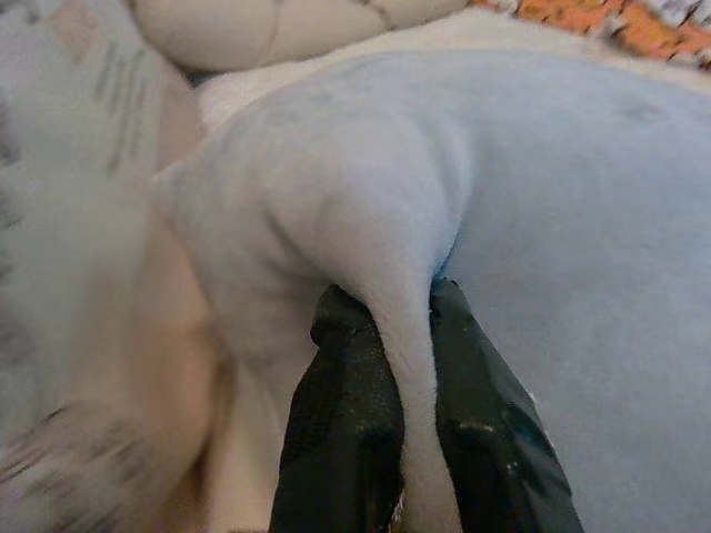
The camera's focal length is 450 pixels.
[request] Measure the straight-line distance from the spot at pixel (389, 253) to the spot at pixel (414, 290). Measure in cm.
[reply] 0.7 centimeters
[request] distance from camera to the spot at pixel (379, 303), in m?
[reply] 0.070 meters
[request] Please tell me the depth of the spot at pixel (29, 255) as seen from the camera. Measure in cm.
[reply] 20.8 centimeters
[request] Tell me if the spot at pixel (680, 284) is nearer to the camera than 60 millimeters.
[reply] no
